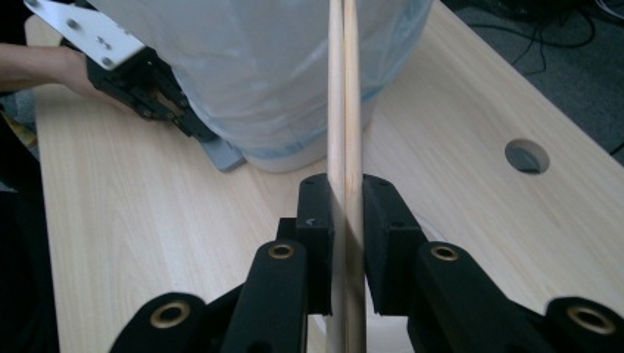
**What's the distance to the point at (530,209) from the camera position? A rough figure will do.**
34 cm

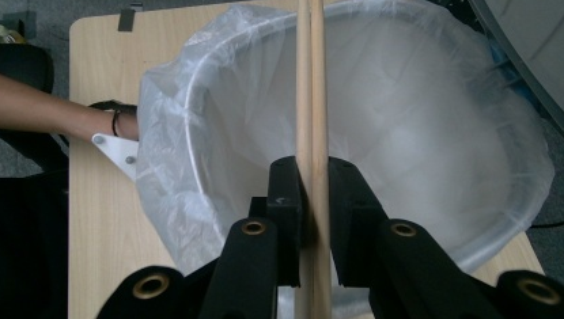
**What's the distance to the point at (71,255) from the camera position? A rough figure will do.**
36 cm

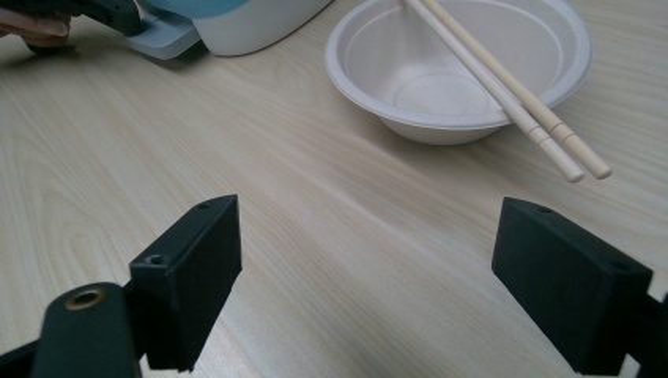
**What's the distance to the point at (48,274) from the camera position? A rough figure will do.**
18 cm

